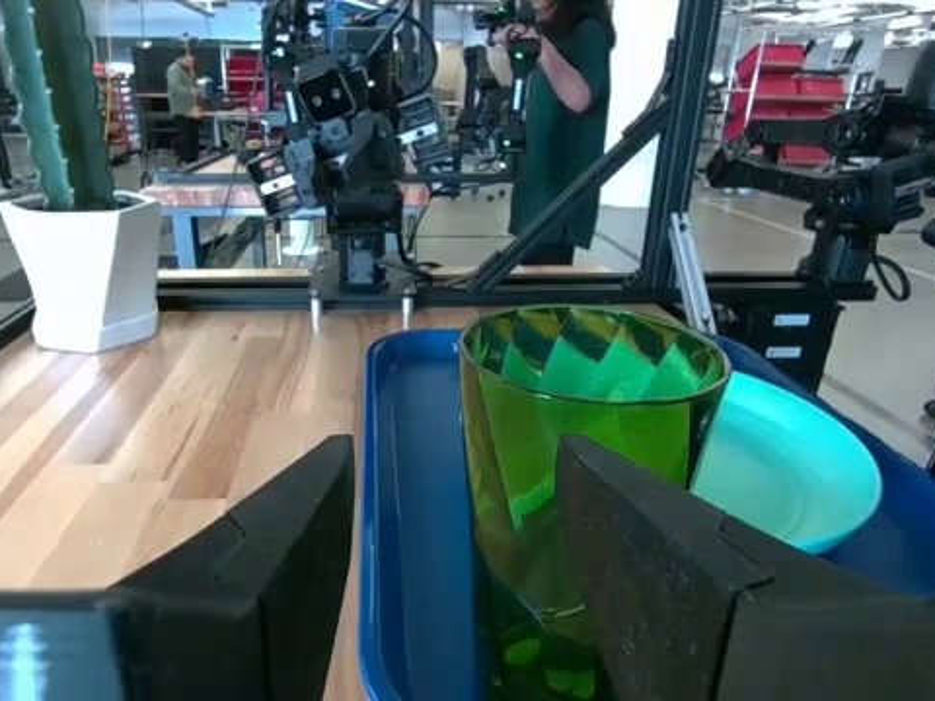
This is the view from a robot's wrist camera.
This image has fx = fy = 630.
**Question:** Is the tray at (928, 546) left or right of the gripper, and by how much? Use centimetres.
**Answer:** 28.8 centimetres right

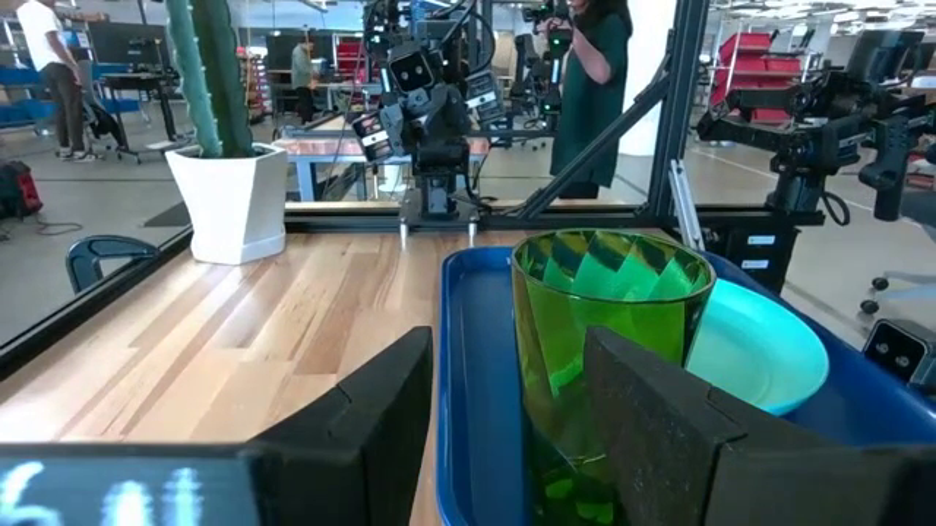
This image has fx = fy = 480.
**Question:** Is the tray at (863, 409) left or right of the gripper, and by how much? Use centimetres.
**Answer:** 28.8 centimetres right

